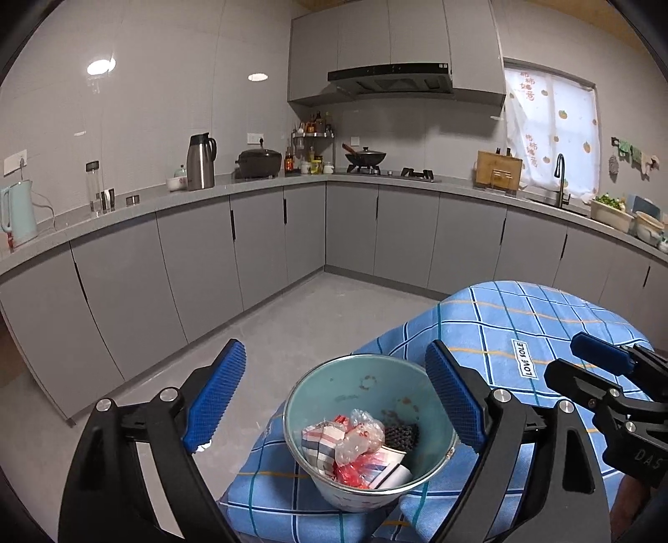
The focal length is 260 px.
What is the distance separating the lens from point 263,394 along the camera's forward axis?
0.97 meters

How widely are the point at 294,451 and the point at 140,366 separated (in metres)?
1.07

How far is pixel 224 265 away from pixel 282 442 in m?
1.04

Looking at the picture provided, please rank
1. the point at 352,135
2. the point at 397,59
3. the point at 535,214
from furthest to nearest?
the point at 352,135
the point at 397,59
the point at 535,214

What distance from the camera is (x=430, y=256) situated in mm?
1586

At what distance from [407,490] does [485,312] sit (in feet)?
1.22

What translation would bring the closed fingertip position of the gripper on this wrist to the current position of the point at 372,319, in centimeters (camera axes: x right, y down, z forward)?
(22.6, 23.0, 137.6)

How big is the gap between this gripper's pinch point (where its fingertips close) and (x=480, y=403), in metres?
0.08

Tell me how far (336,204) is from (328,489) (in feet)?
5.80

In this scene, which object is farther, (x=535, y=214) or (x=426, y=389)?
(x=535, y=214)

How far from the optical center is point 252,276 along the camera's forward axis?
1.41m

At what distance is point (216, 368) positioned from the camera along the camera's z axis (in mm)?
89

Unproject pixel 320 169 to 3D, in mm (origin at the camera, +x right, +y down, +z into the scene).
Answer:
(-110, -819, 1894)

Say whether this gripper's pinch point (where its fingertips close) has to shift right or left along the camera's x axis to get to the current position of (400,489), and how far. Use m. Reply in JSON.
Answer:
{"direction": "right", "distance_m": 0.065}

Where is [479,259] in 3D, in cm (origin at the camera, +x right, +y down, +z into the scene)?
(89.6, -9.3, 141.0)

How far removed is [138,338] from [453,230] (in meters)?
1.76

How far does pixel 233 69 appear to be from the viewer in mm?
1340

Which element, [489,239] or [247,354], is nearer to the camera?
[247,354]

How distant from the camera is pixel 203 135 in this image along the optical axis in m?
0.92

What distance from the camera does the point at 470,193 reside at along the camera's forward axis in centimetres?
129.6

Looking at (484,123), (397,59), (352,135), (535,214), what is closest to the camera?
(535,214)

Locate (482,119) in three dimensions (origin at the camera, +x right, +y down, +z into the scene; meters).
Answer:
(1.146, -1.200, 1.488)

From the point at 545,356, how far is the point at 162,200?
123.4 centimetres

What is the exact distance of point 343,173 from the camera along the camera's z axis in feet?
5.74

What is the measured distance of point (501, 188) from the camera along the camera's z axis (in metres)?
1.55

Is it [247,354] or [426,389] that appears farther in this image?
[247,354]

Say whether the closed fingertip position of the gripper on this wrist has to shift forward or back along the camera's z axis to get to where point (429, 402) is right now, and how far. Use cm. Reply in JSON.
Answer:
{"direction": "forward", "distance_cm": 19.3}
